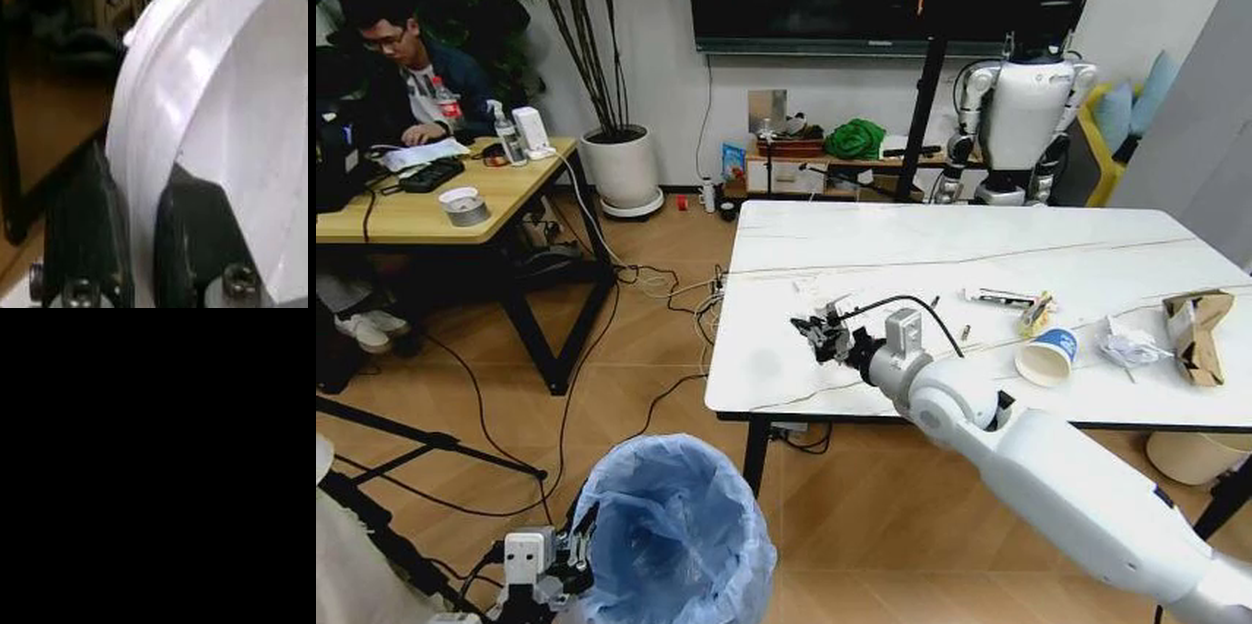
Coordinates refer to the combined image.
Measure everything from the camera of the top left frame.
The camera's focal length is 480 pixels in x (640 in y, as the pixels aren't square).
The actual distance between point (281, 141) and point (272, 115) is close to 0.3 inches.
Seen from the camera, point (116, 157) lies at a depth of 5.1 inches.
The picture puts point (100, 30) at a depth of 73.1 inches.
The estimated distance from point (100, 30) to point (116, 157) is 69.9 inches.
